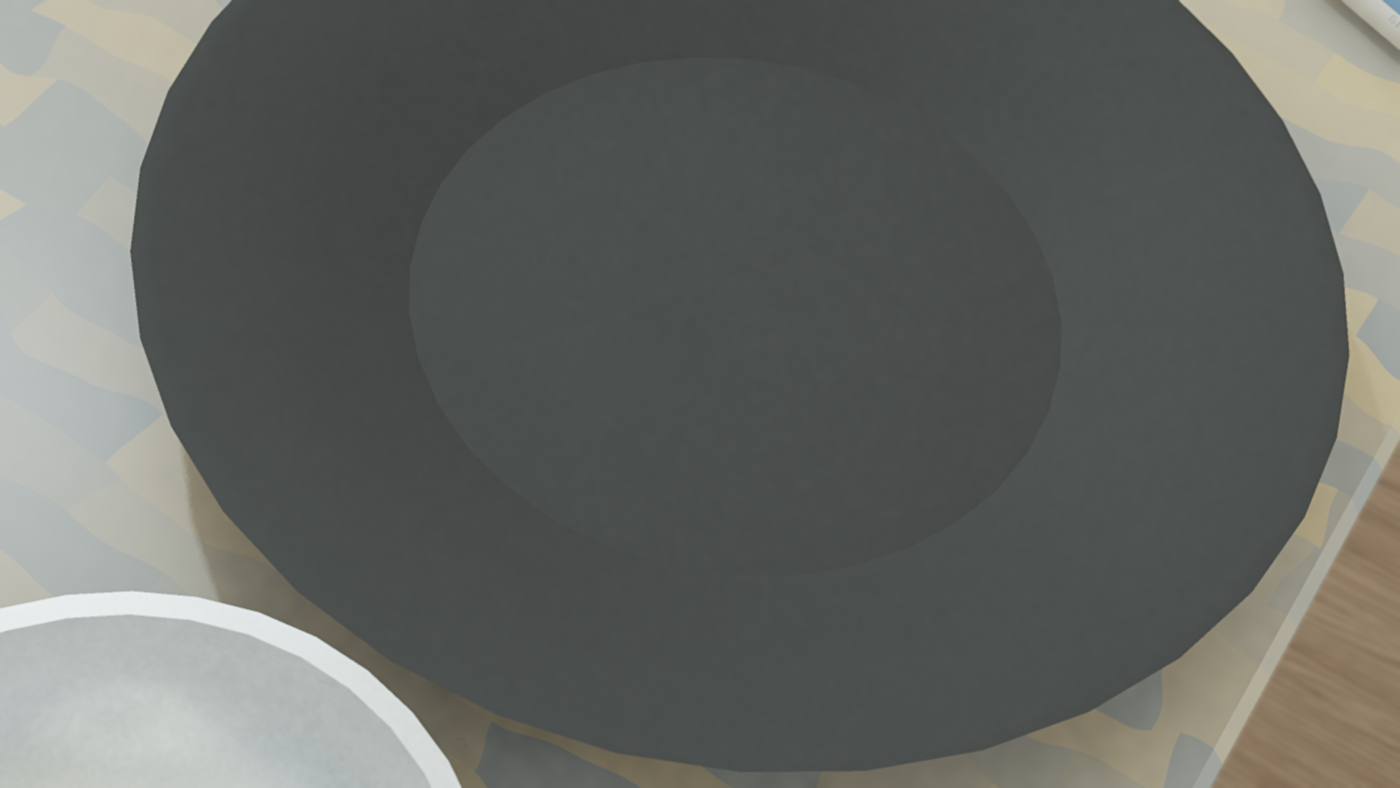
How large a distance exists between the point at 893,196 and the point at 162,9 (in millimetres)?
118

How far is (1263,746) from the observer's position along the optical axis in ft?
3.676

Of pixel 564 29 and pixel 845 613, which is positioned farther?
pixel 564 29

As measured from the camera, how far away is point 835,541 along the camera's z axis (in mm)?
296

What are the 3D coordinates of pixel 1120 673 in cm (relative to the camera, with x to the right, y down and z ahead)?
(5.1, 3.4, 26.9)

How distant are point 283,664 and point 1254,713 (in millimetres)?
944

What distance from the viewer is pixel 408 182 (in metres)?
0.323

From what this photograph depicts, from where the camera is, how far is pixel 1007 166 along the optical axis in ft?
1.106

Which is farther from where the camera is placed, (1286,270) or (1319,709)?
(1319,709)

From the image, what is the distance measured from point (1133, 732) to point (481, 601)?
8.7cm

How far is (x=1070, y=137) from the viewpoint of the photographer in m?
0.336

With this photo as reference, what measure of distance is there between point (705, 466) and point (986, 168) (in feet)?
0.237

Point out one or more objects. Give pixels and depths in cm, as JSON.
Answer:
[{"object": "plate", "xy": [746, 352], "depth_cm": 31.3}]

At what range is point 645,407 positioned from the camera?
30.5 centimetres

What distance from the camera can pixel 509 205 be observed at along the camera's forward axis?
0.324m

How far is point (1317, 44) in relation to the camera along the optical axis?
1.205 ft

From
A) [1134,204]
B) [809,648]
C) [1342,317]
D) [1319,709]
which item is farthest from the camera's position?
[1319,709]

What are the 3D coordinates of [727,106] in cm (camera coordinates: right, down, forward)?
(0.4, -4.4, 34.0)
